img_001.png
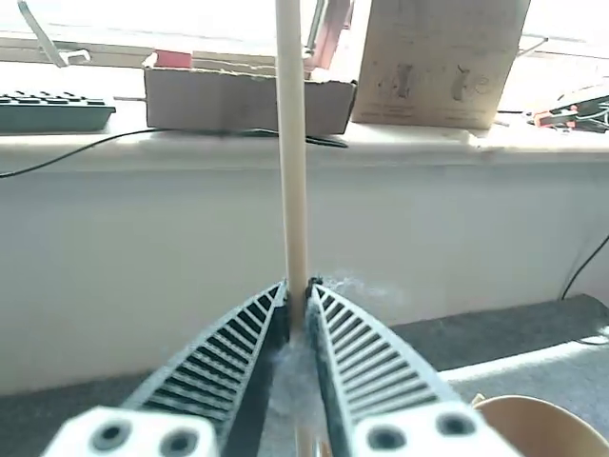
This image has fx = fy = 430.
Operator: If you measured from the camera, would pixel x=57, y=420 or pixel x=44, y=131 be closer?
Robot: Pixel x=44, y=131.
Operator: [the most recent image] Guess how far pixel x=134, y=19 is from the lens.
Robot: 65 cm.
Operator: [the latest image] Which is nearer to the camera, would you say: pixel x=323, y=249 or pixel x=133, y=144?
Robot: Pixel x=133, y=144.
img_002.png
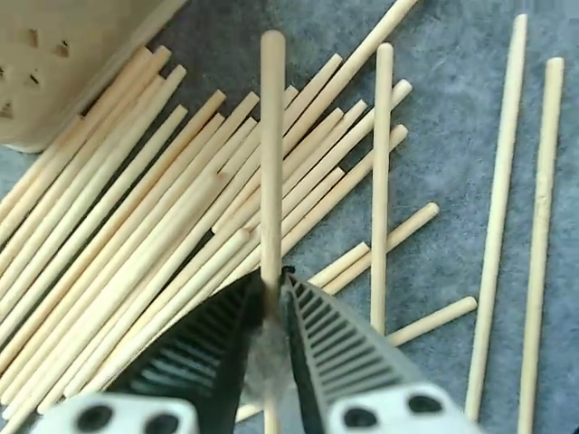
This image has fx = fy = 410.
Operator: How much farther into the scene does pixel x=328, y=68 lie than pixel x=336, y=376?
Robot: 7 cm.
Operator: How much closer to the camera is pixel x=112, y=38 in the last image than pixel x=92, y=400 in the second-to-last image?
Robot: 30 cm.
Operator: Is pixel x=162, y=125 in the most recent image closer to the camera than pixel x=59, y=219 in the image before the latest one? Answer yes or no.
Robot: Yes.
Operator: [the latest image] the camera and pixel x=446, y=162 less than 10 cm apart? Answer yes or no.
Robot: No.
